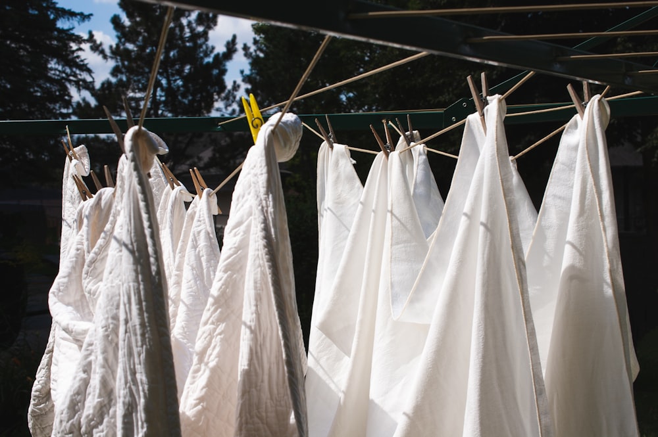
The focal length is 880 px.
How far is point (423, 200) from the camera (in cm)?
148.1
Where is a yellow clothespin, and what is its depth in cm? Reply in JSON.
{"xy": [253, 115], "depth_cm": 115.6}
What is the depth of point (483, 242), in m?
1.058
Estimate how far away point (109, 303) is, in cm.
99.5
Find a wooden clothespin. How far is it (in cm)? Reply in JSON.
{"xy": [477, 100], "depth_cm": 109.7}
